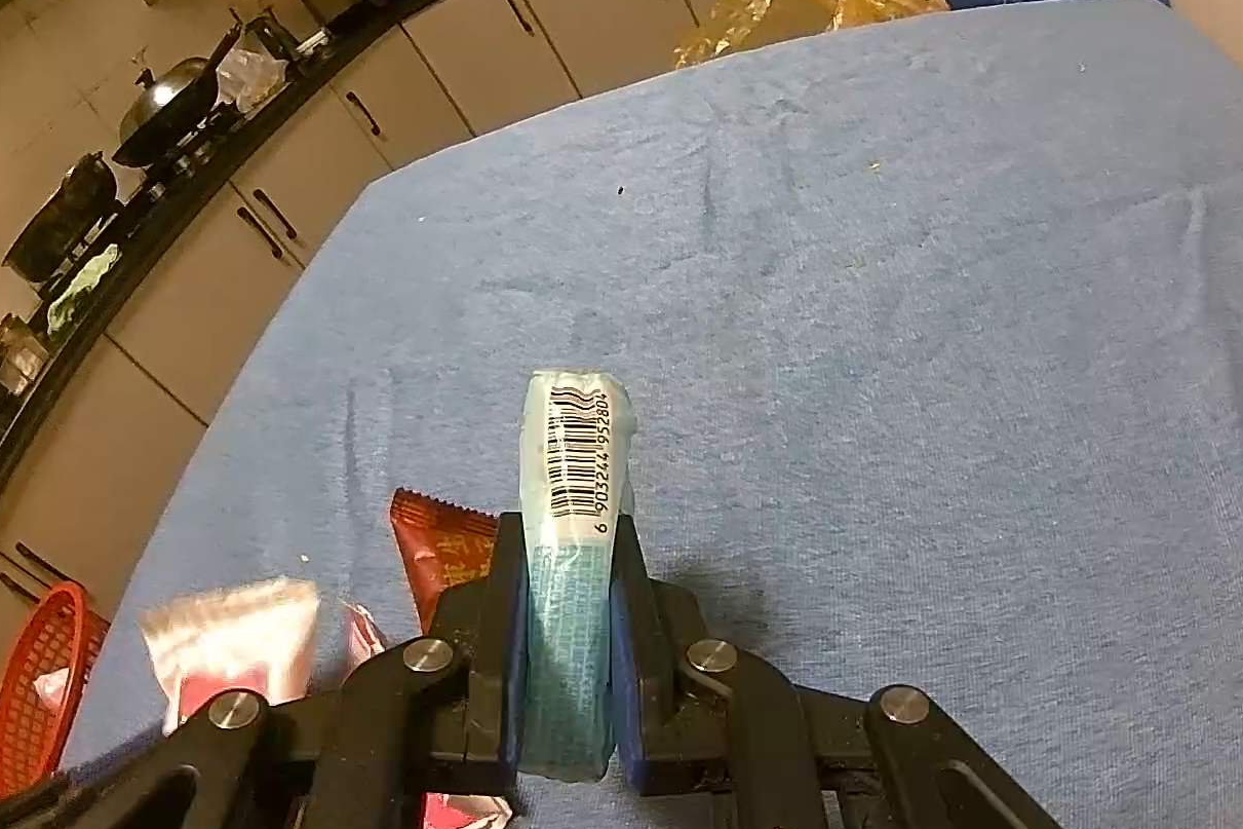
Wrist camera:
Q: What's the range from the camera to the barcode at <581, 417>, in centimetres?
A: 10.8
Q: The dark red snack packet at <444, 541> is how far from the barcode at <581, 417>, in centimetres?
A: 9.1
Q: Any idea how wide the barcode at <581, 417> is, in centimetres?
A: 1.1
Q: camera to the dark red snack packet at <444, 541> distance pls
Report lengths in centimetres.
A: 18.0
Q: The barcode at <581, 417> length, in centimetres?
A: 2.2
